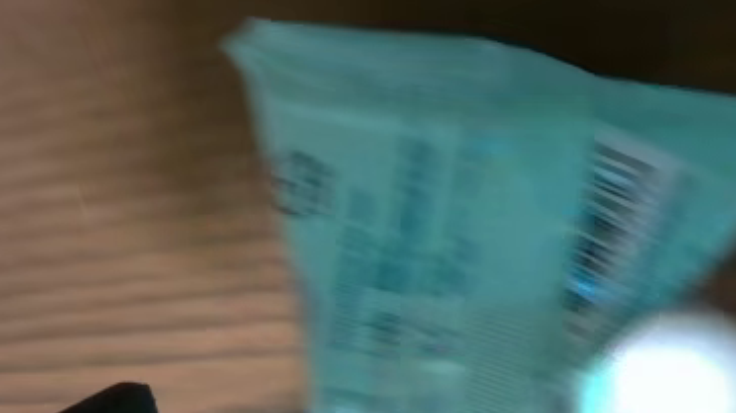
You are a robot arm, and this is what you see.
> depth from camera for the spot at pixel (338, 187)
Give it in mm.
95 millimeters
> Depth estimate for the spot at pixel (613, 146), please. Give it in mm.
88 millimeters
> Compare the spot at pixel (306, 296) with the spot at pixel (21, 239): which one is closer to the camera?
the spot at pixel (306, 296)
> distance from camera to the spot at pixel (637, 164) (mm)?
88 millimeters
